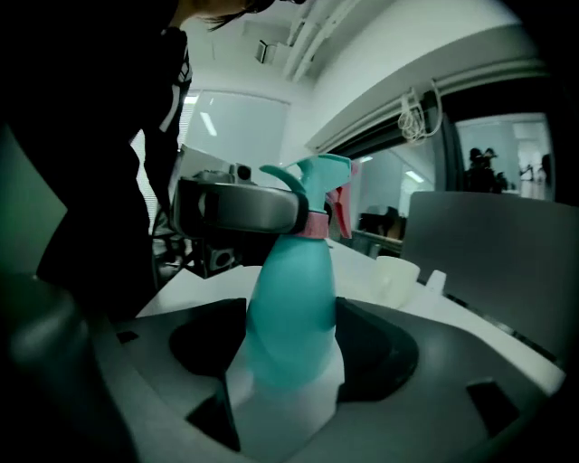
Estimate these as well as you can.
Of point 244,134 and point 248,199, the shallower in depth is point 248,199.
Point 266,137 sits 143.4 cm from the camera.
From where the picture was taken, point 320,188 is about 9.1 cm away.
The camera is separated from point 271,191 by 6.8 cm.
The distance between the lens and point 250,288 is 23.6 cm.
